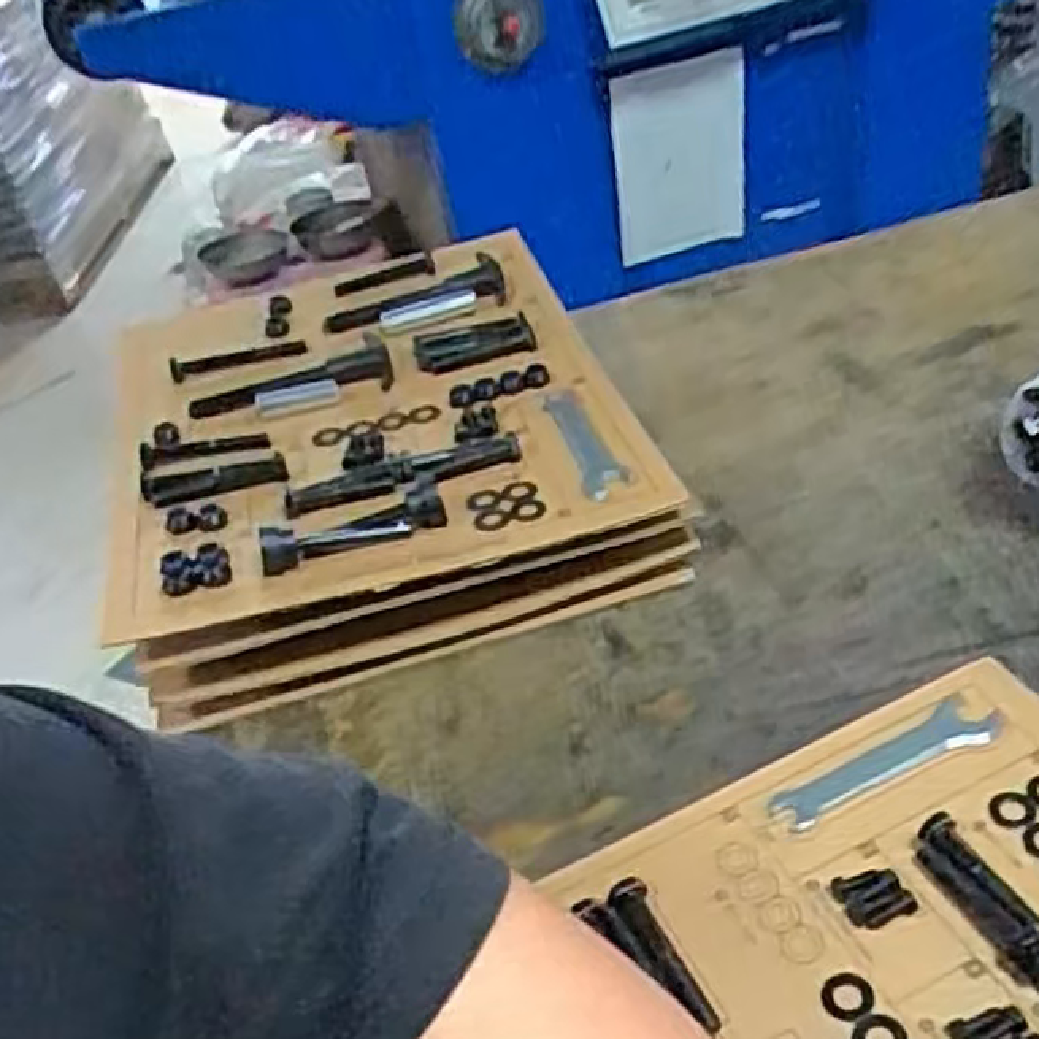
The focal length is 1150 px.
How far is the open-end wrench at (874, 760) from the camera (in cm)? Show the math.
Edge pixels: (772, 817), (998, 711)
Real size across the line of sight ~ 11.2 cm
Apparent size = sqrt((998 - 772)**2 + (817 - 711)**2) = 250 px
Depth = focal length * real size / apparent size = 1150 * 11.2 / 250 = 51.5 cm
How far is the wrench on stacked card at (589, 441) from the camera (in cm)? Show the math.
Edge pixels: (548, 396), (611, 491)
Real size across the line of sight ~ 6.6 cm
Apparent size = sqrt((611 - 548)**2 + (491 - 396)**2) = 114 px
Depth = focal length * real size / apparent size = 1150 * 6.6 / 114 = 66.6 cm
